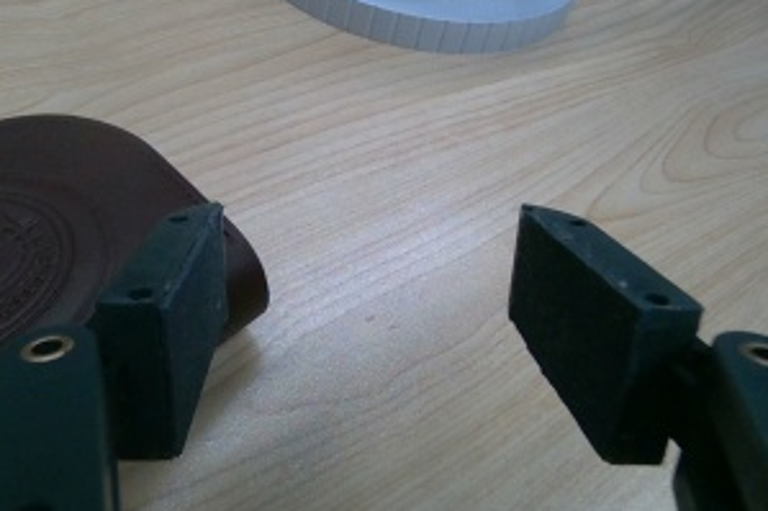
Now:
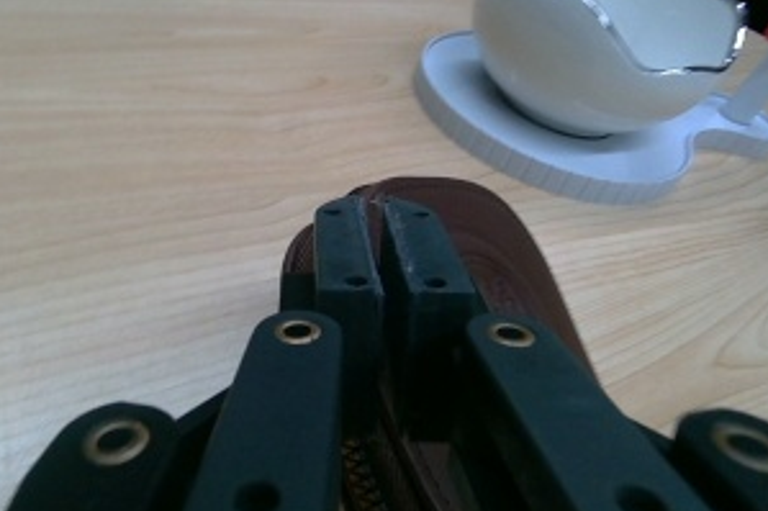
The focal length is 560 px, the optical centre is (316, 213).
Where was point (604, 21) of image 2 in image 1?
out of view
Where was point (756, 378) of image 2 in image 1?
[632, 229]
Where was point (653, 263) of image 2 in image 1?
[524, 113]
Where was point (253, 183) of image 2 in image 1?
[13, 83]
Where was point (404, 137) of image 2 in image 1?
[228, 6]
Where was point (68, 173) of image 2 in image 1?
out of view
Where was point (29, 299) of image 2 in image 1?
out of view
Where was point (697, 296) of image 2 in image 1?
[573, 144]
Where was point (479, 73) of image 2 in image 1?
out of view
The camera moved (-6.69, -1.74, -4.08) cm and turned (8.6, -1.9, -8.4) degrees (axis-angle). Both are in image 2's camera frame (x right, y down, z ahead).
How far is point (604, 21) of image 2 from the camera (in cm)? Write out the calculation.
Same point in image 1: out of view, so can't triangulate
Depth: about 24.5 cm
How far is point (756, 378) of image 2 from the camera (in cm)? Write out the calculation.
Same point in image 1: (632, 229)
Lens distortion: small
Corrected for the turn = (632, 229) rotated by (-8.6, 1.9, 8.4) degrees = (652, 365)
Disparity in x = 652 - 756 = -104 px
Pixels from centre = 652 - 316 = 336 px
Depth = (focal length * move right - pixels from centre * move ahead) / disparity = (560 * (-6.69) - 336 * (-4.08)) / (-104) = (-3746.4 - (-1370.88)) / (-104) = -2375.52 / (-104) = 22.8 cm
